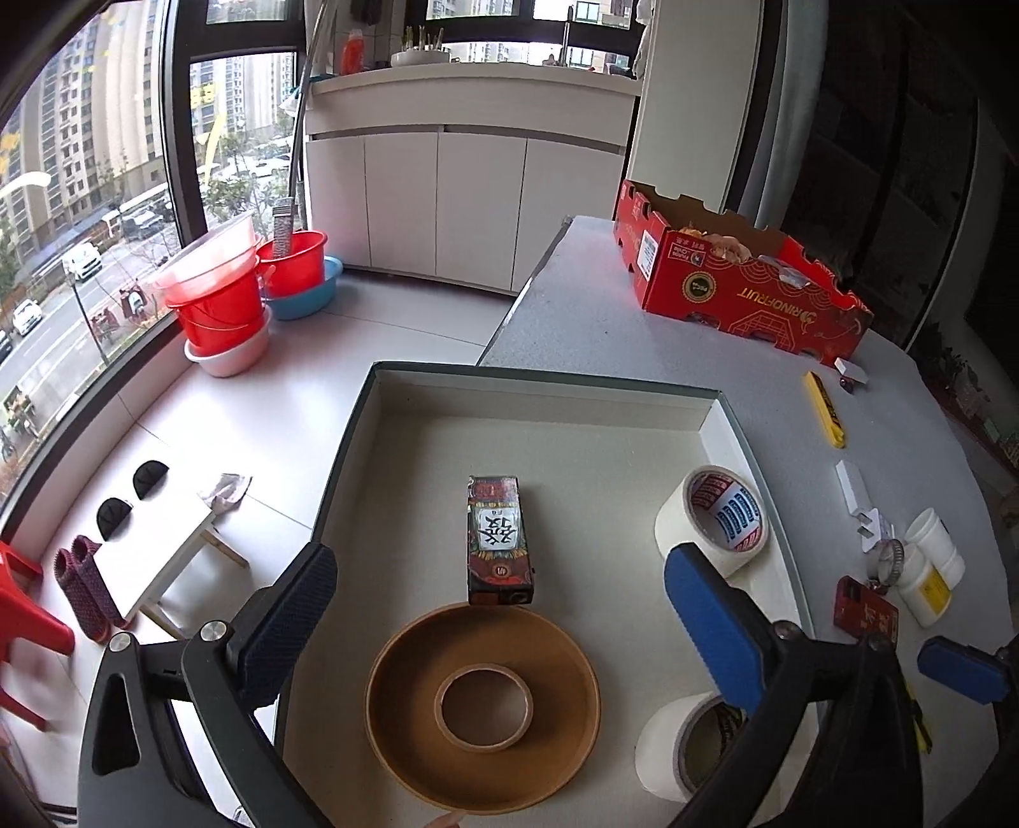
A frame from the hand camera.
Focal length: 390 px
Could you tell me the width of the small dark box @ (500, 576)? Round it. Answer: 2 centimetres
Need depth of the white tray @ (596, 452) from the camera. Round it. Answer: 21 centimetres
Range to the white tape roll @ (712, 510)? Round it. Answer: 19 centimetres
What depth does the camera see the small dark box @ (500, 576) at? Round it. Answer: 13 centimetres
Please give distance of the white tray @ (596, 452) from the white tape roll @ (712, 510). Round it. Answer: 7 centimetres
